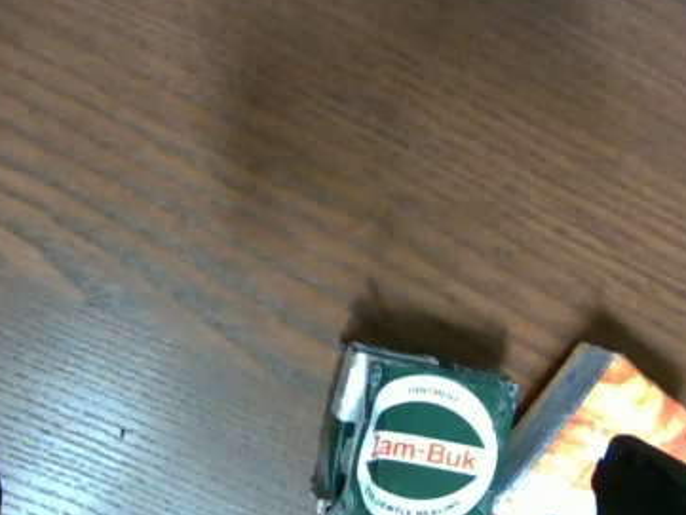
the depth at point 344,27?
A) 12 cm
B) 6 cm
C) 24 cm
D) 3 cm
C
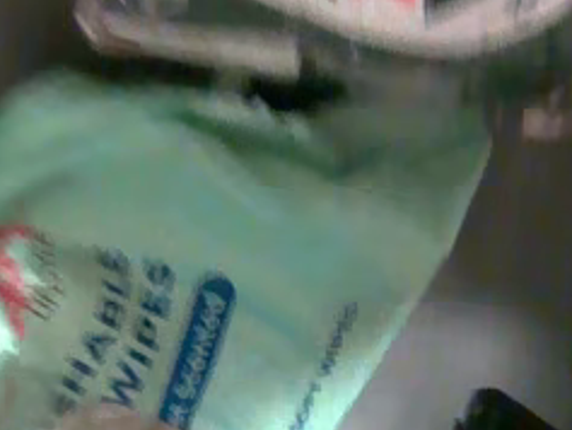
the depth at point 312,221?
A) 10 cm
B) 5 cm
A
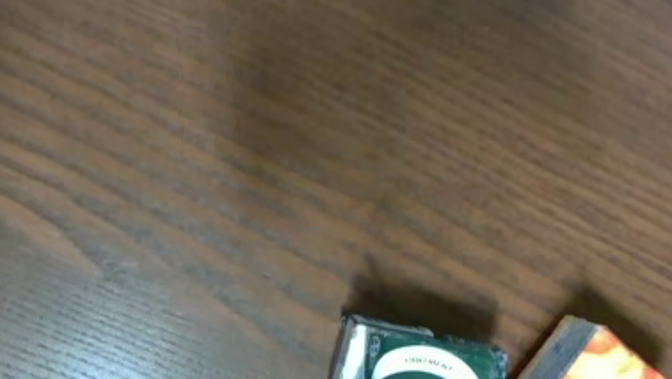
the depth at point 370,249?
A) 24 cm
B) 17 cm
A
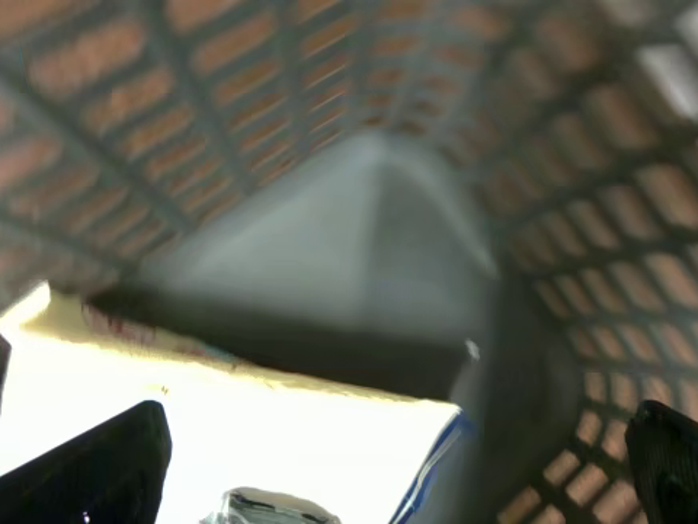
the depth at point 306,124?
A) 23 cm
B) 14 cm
A
